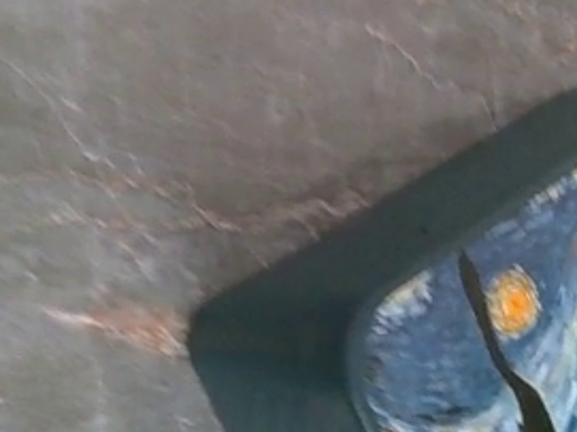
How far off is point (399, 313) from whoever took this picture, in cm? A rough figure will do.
15
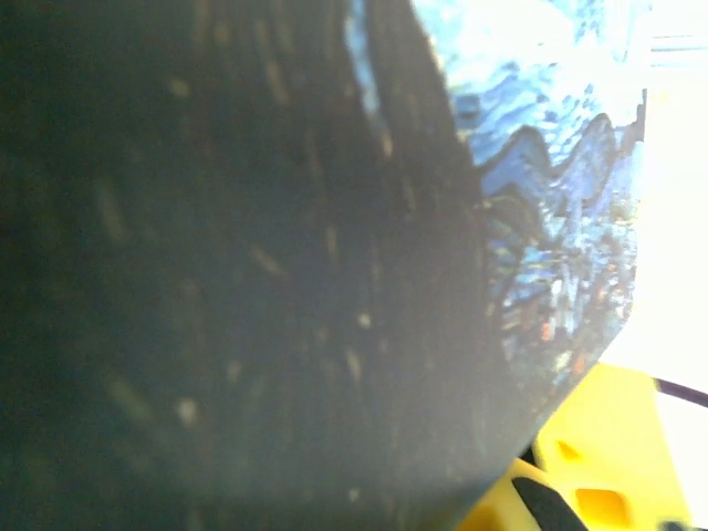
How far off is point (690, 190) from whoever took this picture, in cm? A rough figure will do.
55
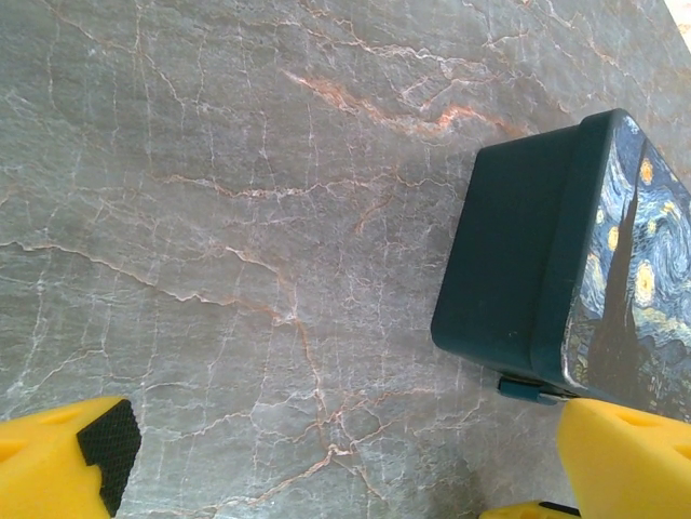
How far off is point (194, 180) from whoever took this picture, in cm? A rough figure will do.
16
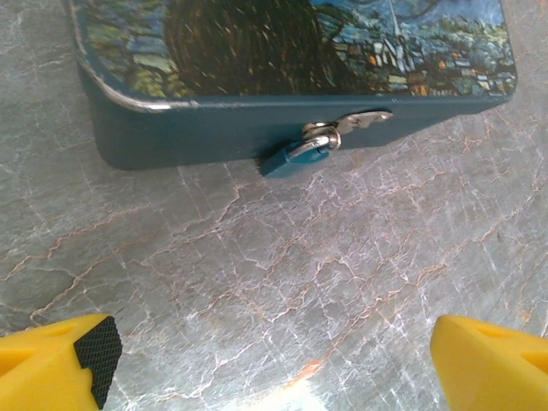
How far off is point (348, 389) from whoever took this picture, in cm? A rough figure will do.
18
